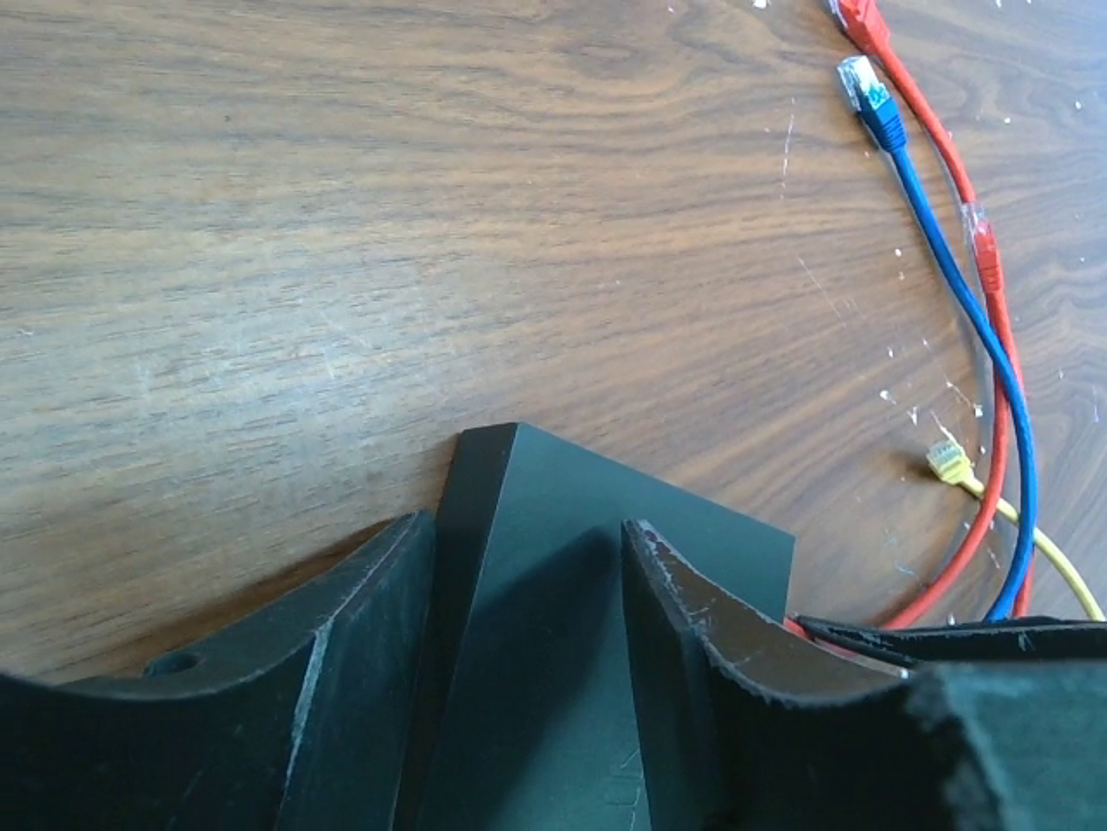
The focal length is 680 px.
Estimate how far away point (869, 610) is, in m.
0.257
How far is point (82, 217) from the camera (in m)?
0.119
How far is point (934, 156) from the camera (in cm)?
32.7
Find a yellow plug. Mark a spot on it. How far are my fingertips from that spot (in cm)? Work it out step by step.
Where the fingertips would meet: at (527, 532), depth ≈ 14.8 cm
Yellow plug: at (947, 457), depth ≈ 29.8 cm
Forward = object depth − fingertip depth = 29.8 − 14.8 = 15.0 cm
Right of the fingertips ≈ 17.8 cm
Down from the fingertips ≈ -0.8 cm
Distance = √(forward² + right² + down²) = √(15.0² + 17.8² + (-0.8)²) = 23.3 cm
